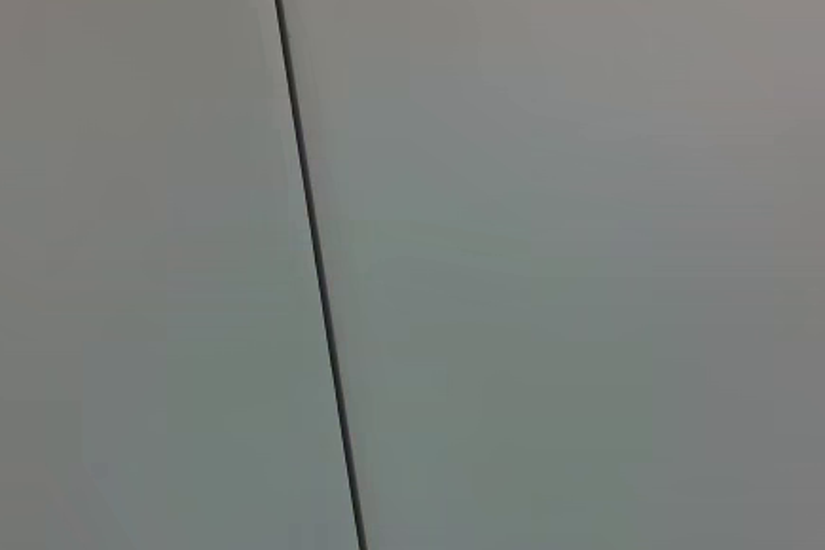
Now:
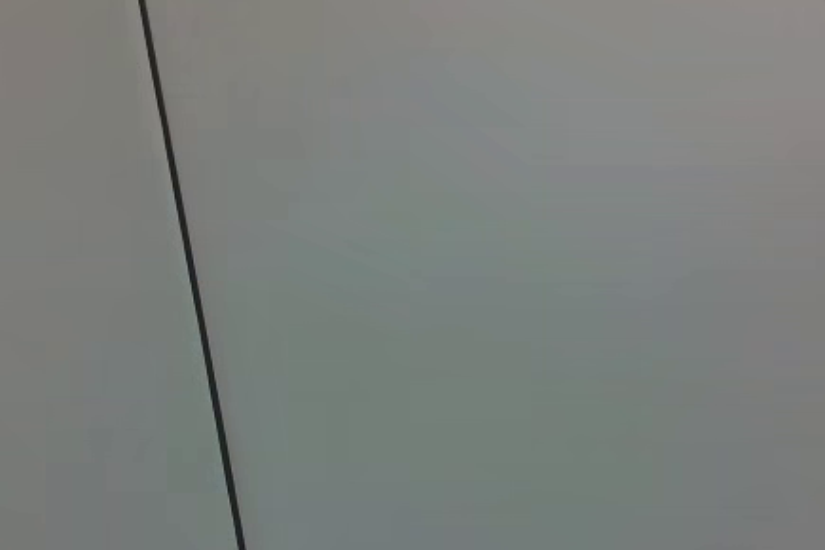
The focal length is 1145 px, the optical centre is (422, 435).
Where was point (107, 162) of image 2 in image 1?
[218, 11]
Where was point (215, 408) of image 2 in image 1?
[322, 278]
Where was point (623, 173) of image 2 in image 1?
[745, 74]
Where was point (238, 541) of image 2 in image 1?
[342, 416]
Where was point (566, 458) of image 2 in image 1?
[678, 360]
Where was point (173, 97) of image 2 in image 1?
out of view
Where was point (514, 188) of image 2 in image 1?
[635, 79]
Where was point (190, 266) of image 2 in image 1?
[300, 129]
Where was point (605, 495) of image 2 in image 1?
[717, 401]
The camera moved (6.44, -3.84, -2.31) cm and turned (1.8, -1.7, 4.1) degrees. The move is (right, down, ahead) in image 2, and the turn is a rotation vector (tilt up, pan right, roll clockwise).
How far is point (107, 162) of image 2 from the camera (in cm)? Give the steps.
Same point in image 1: (218, 11)
Lens distortion: small
With the camera's turn undone = (218, 11) rotated by (-1.8, 1.7, -4.1) degrees = (227, 68)
Parallax in x = 227 - 107 = 120 px
Pixels from centre = 227 - 422 = -195 px
Depth = (focal length * move right - pixels from centre * move ahead) / parallax = (1145 * 6.44 - (-195) * (-2.31)) / 120 = (7373.8 - 450.45) / 120 = 6923.35 / 120 = 57.7 cm
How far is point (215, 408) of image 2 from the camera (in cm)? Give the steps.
Same point in image 1: (322, 278)
Lens distortion: small
With the camera's turn undone = (322, 278) rotated by (-1.8, 1.7, -4.1) degrees = (347, 321)
Parallax in x = 347 - 215 = 132 px
Pixels from centre = 347 - 422 = -75 px
Depth = (focal length * move right - pixels from centre * move ahead) / parallax = (1145 * 6.44 - (-75) * (-2.31)) / 132 = (7373.8 - 173.25) / 132 = 7200.55 / 132 = 54.5 cm
